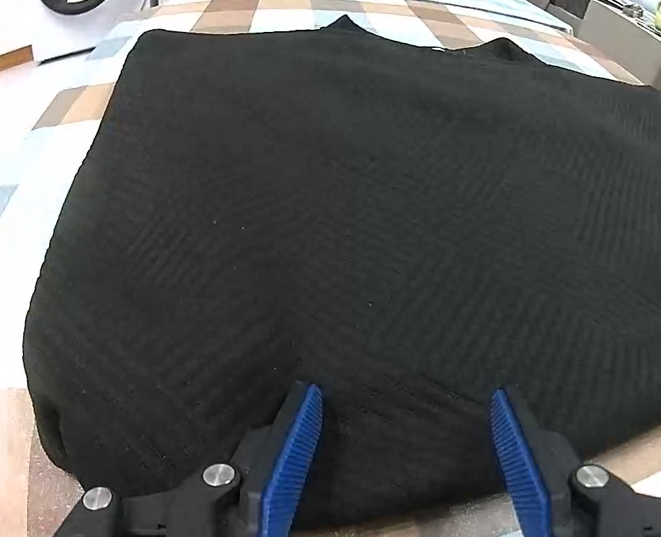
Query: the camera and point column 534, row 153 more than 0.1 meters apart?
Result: yep
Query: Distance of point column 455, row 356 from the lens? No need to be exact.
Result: approximately 0.15 meters
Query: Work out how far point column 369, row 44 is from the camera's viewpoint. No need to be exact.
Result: approximately 0.35 meters
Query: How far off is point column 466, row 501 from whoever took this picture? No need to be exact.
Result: approximately 0.13 meters
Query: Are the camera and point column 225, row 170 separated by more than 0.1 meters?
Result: yep
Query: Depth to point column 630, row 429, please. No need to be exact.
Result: approximately 0.14 meters
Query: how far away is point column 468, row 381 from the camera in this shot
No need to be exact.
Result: approximately 0.15 meters
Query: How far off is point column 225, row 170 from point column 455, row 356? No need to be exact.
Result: approximately 0.15 meters
